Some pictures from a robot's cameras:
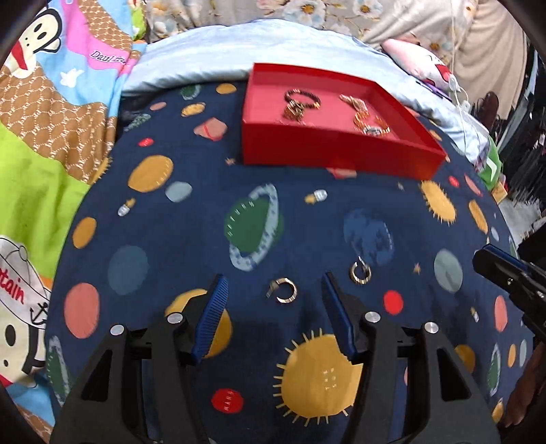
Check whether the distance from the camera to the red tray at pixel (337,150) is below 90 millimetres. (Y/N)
N
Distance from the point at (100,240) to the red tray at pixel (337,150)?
approx. 238 millimetres
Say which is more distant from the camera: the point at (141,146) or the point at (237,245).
the point at (141,146)
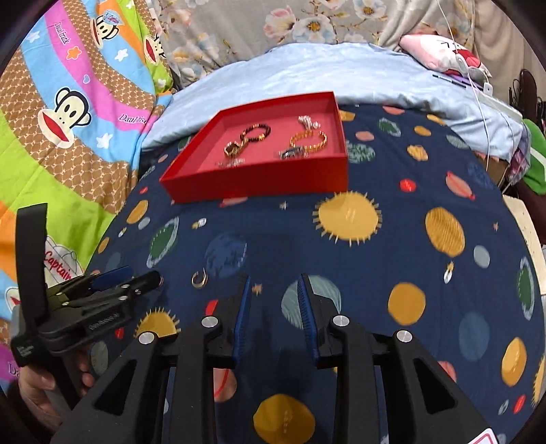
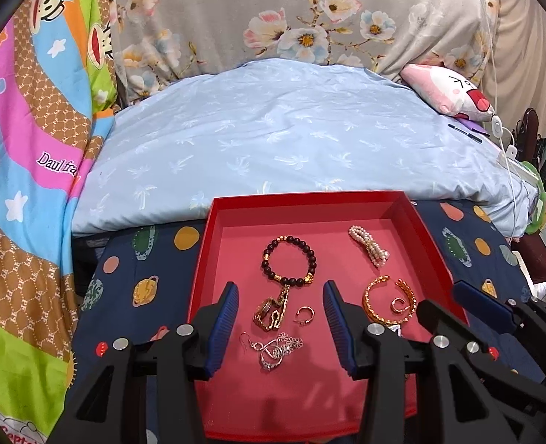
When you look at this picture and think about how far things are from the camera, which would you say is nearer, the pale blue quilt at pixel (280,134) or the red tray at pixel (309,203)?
the red tray
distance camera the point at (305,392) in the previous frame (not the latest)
approx. 120 millimetres
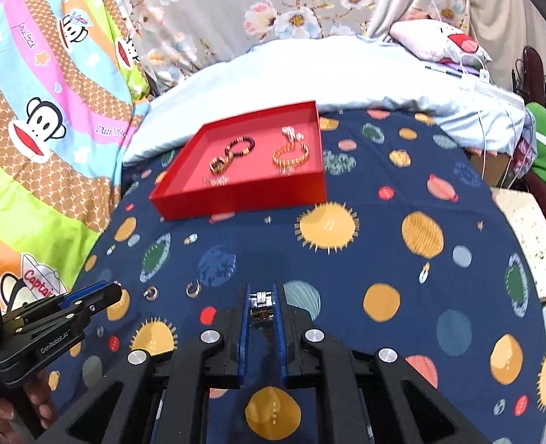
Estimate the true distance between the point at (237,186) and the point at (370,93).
approx. 366 millimetres
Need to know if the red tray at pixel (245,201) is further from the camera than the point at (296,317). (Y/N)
Y
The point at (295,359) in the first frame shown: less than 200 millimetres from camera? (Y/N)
Y
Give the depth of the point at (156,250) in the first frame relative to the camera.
approx. 146 millimetres
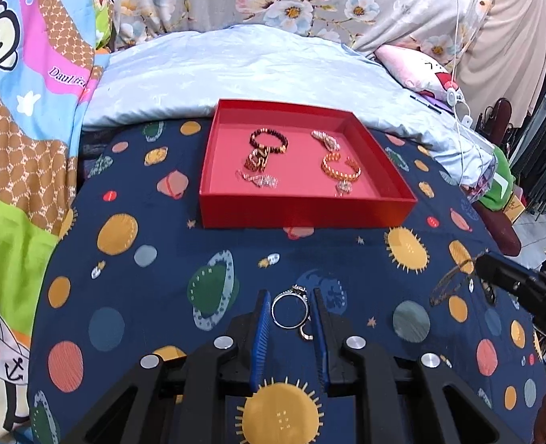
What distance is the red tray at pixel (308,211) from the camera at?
approx. 246 millimetres
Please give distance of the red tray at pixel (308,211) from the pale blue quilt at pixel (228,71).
approx. 464 millimetres
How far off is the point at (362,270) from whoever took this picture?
approx. 245 millimetres
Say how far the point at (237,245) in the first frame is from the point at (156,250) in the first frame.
approx. 66 millimetres
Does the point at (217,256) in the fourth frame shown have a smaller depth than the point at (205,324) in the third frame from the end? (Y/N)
N
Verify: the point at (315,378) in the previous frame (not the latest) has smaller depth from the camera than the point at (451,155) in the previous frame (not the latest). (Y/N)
Y
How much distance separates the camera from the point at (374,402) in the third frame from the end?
approx. 41 millimetres
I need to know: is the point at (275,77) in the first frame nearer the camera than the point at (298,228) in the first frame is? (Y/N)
N
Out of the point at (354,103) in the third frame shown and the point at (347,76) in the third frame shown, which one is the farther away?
the point at (347,76) in the third frame shown
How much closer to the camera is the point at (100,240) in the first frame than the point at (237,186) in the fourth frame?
130 millimetres
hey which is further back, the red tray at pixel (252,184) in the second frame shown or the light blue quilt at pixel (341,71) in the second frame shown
the light blue quilt
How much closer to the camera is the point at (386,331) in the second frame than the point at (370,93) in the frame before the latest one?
285 millimetres
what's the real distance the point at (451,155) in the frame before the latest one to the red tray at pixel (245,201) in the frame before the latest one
approx. 331 millimetres
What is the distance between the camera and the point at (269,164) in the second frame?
approx. 209 millimetres
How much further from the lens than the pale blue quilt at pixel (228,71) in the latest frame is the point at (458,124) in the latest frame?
approx. 89 millimetres
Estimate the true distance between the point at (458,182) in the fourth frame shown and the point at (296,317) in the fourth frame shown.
approx. 313 millimetres
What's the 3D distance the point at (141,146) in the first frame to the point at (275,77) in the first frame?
approx. 259 millimetres
